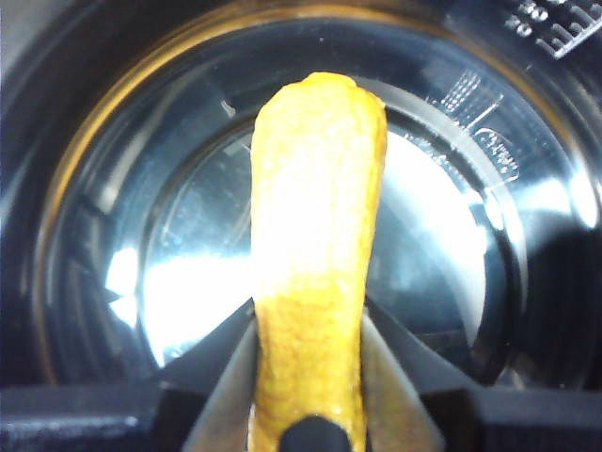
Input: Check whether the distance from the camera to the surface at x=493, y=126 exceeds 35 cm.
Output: Nope
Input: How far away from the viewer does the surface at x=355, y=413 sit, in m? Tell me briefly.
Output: The surface at x=355, y=413 is at a depth of 0.113 m.
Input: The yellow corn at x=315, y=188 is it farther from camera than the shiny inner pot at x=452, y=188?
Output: Nope
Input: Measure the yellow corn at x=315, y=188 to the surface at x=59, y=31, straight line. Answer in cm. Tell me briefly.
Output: From the yellow corn at x=315, y=188 to the surface at x=59, y=31 it is 7.5 cm.
